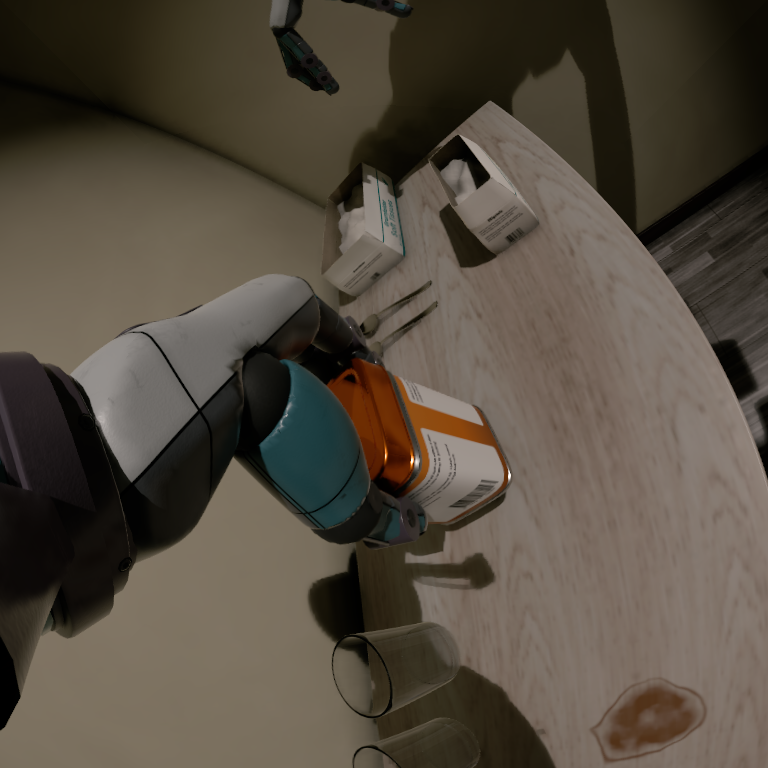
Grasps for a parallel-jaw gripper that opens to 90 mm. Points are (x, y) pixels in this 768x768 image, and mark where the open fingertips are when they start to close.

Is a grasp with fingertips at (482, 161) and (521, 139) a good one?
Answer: No

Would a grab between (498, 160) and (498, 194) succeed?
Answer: No

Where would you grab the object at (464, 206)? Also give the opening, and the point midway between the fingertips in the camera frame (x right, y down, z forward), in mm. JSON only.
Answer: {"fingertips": [[484, 180], [504, 161]], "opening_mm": 33, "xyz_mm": [119, -230, 322]}

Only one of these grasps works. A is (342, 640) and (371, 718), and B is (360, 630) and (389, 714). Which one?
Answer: B

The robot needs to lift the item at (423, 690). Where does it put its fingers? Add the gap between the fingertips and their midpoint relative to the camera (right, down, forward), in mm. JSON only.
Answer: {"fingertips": [[369, 625], [403, 712]], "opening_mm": 90, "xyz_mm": [2, 247, 238]}

